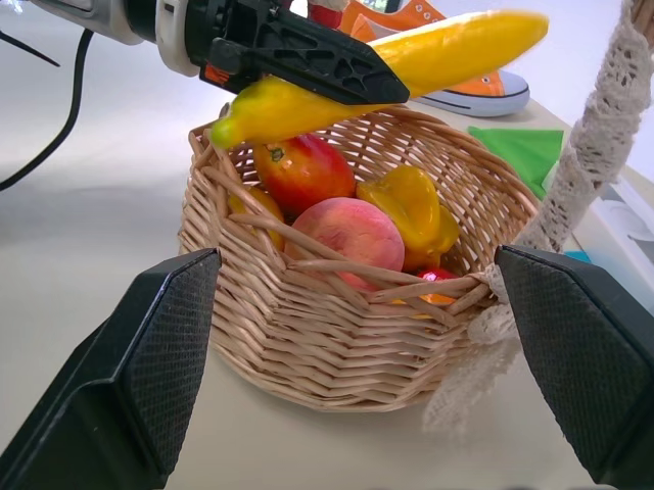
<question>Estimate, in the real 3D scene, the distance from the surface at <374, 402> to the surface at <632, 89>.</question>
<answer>Roughly 6.5 in</answer>
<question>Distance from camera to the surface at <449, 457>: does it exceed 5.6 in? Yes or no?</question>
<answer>Yes</answer>
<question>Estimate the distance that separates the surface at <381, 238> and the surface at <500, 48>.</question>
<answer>Roughly 4.2 in</answer>
